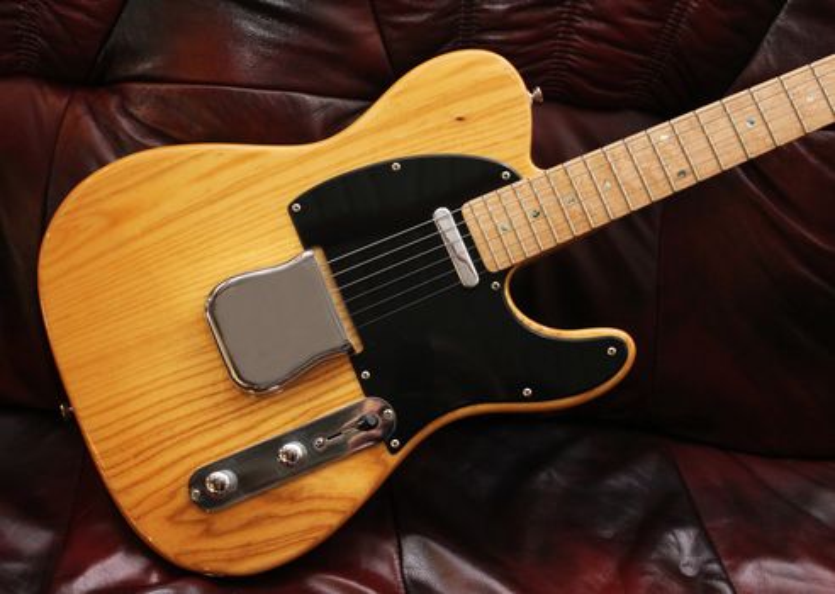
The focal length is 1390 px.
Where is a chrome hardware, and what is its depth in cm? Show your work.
Pixel: (292, 453)
Endpoints: (189, 496), (394, 413)
Apparent size = sqrt((394 - 189)^2 + (496 - 413)^2) = 221 px
Physical size ≈ 15.8 cm
Distance = focal length * physical size / apparent size = 1390 * 15.8 / 221 = 99.4 cm
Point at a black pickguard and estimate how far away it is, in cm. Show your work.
Pixel: (447, 313)
Endpoints: (331, 180), (528, 401)
Apparent size = sqrt((528 - 331)^2 + (401 - 180)^2) = 296 px
Physical size ≈ 21.6 cm
Distance = focal length * physical size / apparent size = 1390 * 21.6 / 296 = 101.4 cm
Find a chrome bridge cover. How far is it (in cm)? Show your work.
Pixel: (275, 323)
Endpoints: (221, 353), (330, 294)
Apparent size = sqrt((330 - 221)^2 + (353 - 294)^2) = 124 px
Physical size ≈ 8.9 cm
Distance = focal length * physical size / apparent size = 1390 * 8.9 / 124 = 99.8 cm
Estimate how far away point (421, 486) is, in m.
1.10
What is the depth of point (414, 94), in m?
1.02
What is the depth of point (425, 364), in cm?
101.6
